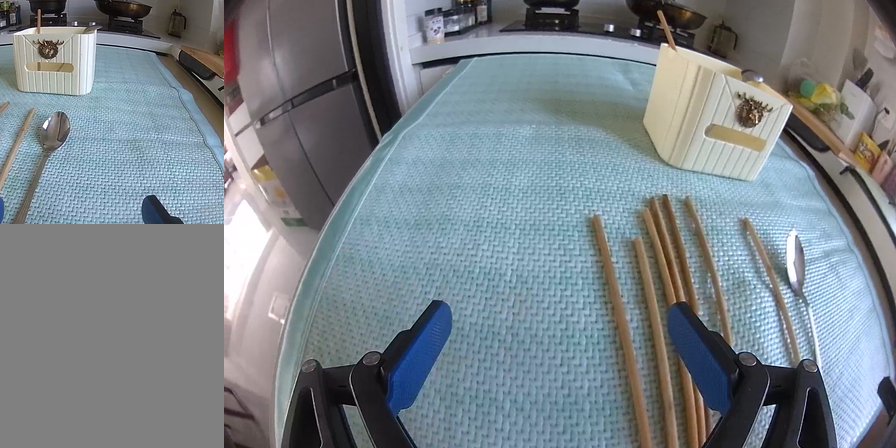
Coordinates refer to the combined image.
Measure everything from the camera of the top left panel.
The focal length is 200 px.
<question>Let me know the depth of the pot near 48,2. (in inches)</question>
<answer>35.8 in</answer>
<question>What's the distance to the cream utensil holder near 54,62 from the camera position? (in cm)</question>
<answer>35.0 cm</answer>
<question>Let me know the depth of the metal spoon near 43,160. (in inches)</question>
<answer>8.9 in</answer>
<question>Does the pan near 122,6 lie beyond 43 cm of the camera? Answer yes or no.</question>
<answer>yes</answer>
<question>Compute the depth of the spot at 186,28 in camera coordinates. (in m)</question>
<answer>1.127 m</answer>
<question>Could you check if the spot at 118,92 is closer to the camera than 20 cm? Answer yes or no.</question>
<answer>no</answer>
